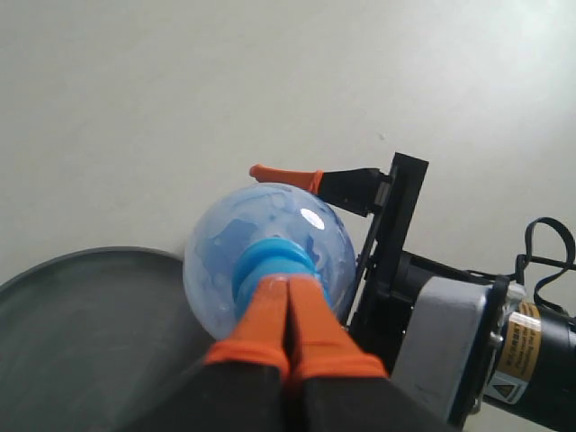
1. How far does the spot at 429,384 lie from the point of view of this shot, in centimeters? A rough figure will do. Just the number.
20
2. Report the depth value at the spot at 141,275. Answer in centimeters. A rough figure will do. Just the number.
35
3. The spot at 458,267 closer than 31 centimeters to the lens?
no
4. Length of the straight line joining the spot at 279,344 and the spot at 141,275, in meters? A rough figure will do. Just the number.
0.29
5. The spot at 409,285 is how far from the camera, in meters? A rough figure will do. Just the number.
0.25
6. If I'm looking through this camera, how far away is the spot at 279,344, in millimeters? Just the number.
85
